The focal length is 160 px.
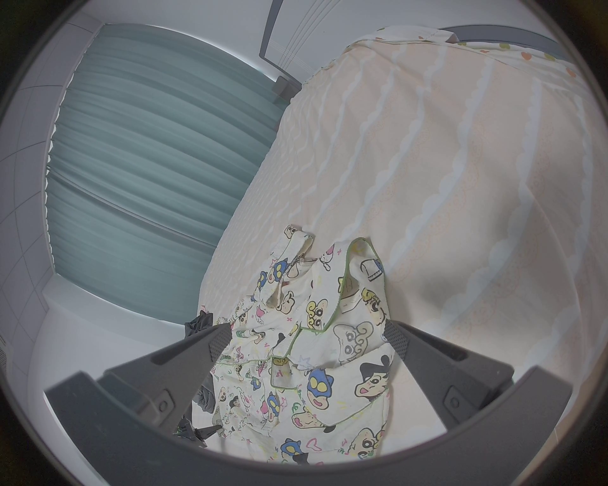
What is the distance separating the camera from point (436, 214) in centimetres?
12.9

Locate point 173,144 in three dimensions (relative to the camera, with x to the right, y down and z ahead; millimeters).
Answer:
(-1118, -849, 1038)

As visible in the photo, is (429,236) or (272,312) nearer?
(429,236)

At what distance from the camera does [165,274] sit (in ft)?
5.284

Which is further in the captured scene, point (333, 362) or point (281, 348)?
point (281, 348)

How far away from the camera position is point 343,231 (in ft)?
0.768

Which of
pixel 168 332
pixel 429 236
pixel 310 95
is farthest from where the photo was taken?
pixel 168 332

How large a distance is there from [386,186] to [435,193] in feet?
0.218

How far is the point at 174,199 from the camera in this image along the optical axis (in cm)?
127.6

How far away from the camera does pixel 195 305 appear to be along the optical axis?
200.2cm

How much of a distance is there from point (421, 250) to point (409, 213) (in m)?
0.045

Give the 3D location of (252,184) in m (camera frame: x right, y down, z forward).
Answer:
(-0.349, -0.399, 1.054)

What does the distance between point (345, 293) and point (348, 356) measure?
66 millimetres

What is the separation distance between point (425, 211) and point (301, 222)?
0.732 ft

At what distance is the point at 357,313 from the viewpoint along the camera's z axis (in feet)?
0.502

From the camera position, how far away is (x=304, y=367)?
0.177m

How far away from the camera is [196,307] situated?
2.031 meters

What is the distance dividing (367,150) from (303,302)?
9.62 inches

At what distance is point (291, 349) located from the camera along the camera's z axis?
0.663ft

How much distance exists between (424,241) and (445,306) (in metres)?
0.063

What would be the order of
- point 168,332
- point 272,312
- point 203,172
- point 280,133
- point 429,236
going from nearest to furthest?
point 429,236
point 272,312
point 280,133
point 203,172
point 168,332

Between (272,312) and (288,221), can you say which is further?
(288,221)

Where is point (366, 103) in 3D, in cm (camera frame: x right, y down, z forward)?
(10.6, -23.5, 21.3)
